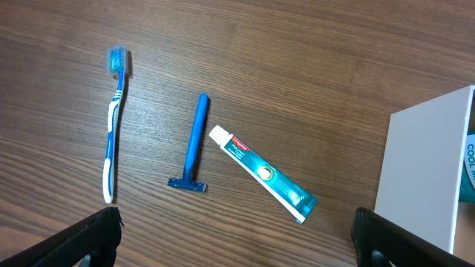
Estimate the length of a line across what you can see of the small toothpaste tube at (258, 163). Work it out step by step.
Physical size ≈ 14.2 cm
Edges: (218, 125), (309, 212)
Apparent size = sqrt((309 - 218)^2 + (212 - 125)^2) = 126 px
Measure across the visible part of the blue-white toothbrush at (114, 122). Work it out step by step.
Physical size ≈ 18.5 cm
Edges: (112, 200), (117, 45)
Apparent size = sqrt((117 - 112)^2 + (200 - 45)^2) = 155 px
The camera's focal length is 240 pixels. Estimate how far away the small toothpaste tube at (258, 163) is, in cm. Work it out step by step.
Depth = focal length * physical size / apparent size = 240 * 14.2 / 126 = 27.0 cm
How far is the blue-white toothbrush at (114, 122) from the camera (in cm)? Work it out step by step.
Depth = focal length * physical size / apparent size = 240 * 18.5 / 155 = 28.6 cm
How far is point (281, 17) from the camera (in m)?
0.318
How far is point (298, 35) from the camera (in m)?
0.314
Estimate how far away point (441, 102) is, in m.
0.220
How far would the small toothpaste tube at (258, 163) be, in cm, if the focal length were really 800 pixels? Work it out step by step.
Depth = focal length * physical size / apparent size = 800 * 14.2 / 126 = 90.2 cm
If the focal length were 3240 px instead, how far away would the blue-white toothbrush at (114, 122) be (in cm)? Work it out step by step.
Depth = focal length * physical size / apparent size = 3240 * 18.5 / 155 = 386.7 cm
